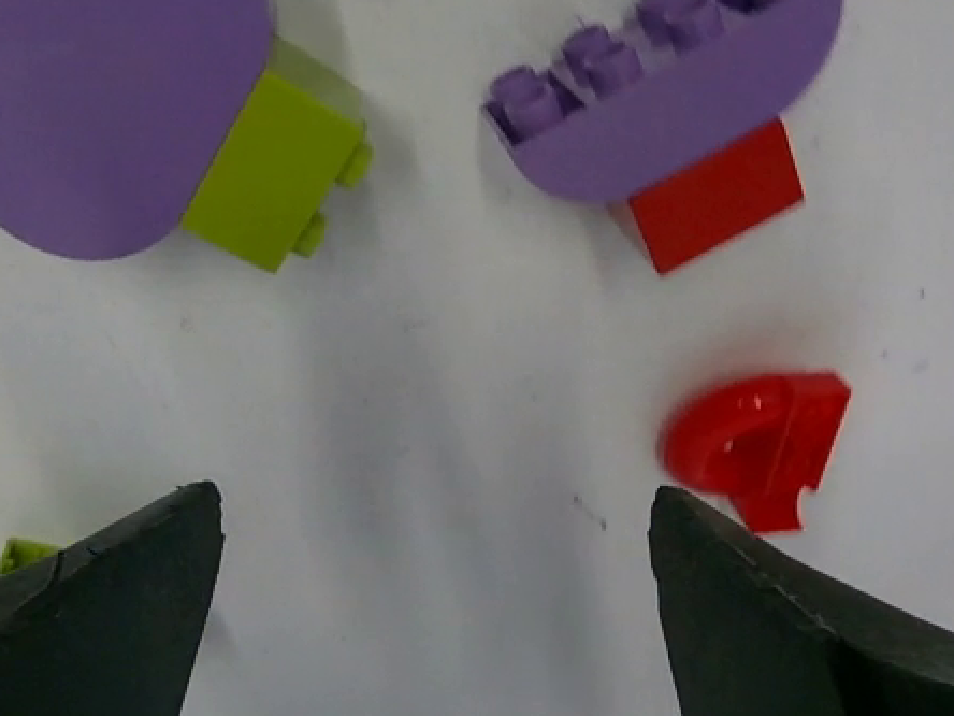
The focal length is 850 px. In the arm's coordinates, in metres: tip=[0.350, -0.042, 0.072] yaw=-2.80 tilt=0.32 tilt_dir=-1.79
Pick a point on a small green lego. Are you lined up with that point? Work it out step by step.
Small green lego: pixel (299, 138)
Spot straight below the gripper: (395, 326)
Offset right in the picture ≈ -0.017 m
Offset up in the picture ≈ 0.055 m
Picture right, in the arm's axes = (cos(yaw), sin(yaw)) = (cos(-2.80), sin(-2.80)) = (-0.942, -0.335)
Picture up, in the arm's axes = (-sin(yaw), cos(yaw)) = (0.335, -0.942)
Move = offset right × picture right + offset up × picture up = -0.017 × (-0.942, -0.335) + 0.055 × (0.335, -0.942) = (0.034, -0.046) m
New position = tip + move = (0.350, -0.042) + (0.034, -0.046) = (0.384, -0.088) m
Distance to move = √(0.034² + (-0.046)²) = 0.057 m
Lined up (within 0.02 m)? 0.057 ≥ 0.02, so no
